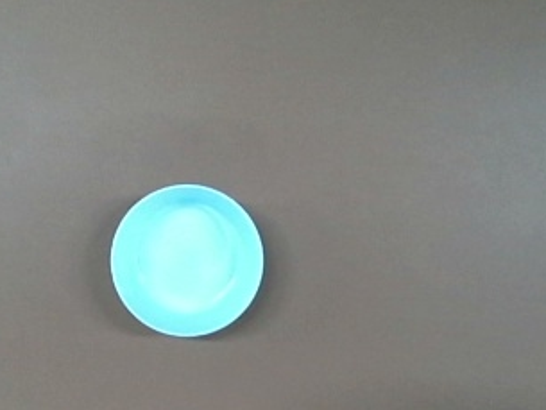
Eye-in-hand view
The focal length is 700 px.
the light blue bowl width = 12.1 centimeters
